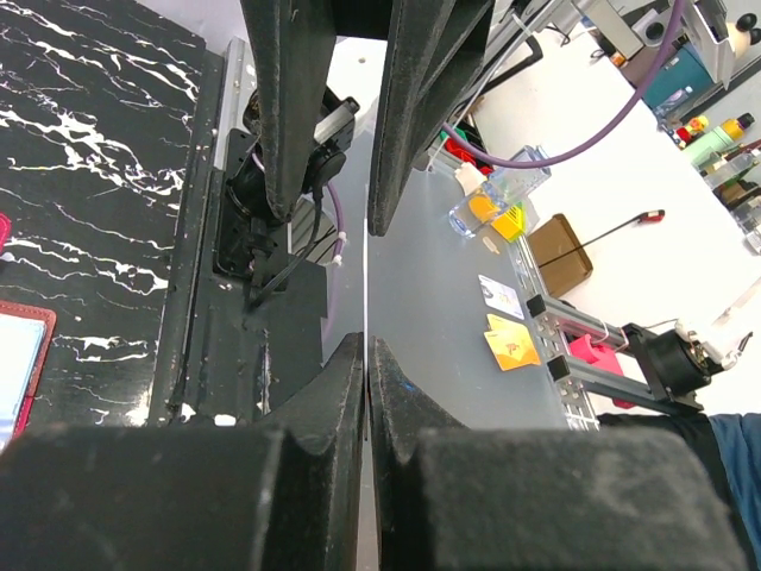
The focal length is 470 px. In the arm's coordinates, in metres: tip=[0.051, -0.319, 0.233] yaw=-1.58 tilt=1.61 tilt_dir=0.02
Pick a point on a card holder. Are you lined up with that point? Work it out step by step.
Card holder: at (27, 326)
Going straight down, the gripper lands at: (156, 517)
Gap right in the picture ≈ -0.110 m
Gap up in the picture ≈ 0.086 m
Picture right, in the arm's axes = (cos(yaw), sin(yaw)) = (cos(-1.58), sin(-1.58)) = (-0.009, -1.000)
Picture up, in the arm's axes = (-sin(yaw), cos(yaw)) = (1.000, -0.009)
Move = gap right × picture right + gap up × picture up = -0.110 × (-0.009, -1.000) + 0.086 × (1.000, -0.009) = (0.087, 0.109) m
Target = tip + move = (0.051, -0.319) + (0.087, 0.109) = (0.138, -0.210) m
Distance to move = √(0.087² + 0.109²) = 0.139 m
Lined up (within 0.02 m)? 0.139 ≥ 0.02, so no
